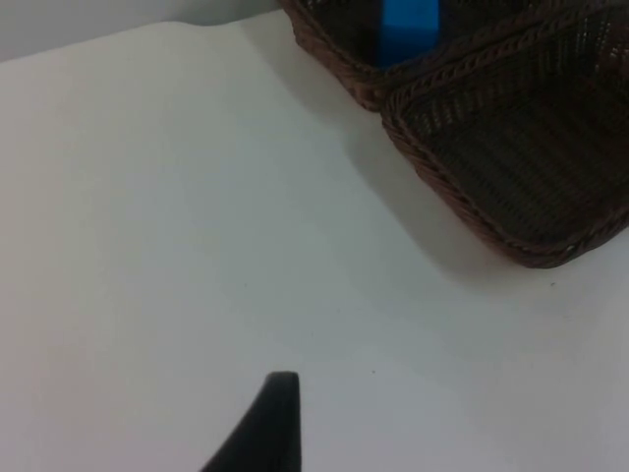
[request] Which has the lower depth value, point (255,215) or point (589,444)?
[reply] point (589,444)
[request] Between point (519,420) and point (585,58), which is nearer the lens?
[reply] point (519,420)
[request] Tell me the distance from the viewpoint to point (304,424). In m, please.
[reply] 0.407
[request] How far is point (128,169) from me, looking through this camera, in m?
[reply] 0.523
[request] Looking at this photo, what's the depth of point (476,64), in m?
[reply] 0.509
